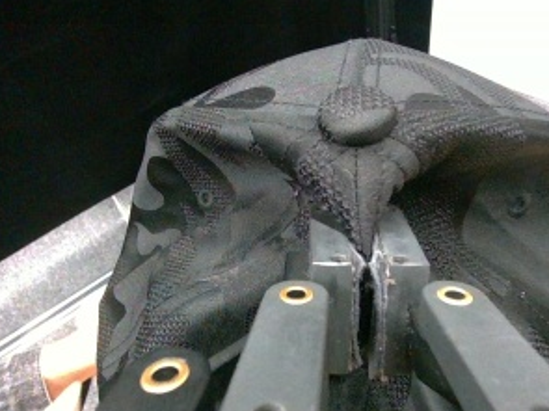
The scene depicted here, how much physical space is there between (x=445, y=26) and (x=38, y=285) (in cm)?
176.4

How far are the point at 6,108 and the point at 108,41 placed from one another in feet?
1.09

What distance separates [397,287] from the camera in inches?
3.13

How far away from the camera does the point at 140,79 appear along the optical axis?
134.1 centimetres

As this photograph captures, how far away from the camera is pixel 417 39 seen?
1.43 meters

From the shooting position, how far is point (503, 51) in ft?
4.45

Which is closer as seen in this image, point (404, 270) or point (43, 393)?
point (404, 270)

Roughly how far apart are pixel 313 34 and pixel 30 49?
96.3cm

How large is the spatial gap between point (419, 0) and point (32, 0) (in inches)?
44.78

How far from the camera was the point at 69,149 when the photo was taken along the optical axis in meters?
1.35

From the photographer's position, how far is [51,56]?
3.842ft

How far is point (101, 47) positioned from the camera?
122.7 cm

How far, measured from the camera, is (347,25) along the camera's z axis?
1.63 m

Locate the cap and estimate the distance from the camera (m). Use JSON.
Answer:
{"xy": [361, 225], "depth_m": 0.091}

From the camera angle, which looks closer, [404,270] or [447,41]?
[404,270]

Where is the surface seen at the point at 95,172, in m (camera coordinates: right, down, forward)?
(-0.603, -0.114, 1.449)

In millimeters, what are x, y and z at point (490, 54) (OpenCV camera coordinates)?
(791, -553, 1399)

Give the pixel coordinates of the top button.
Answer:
[356, 112]
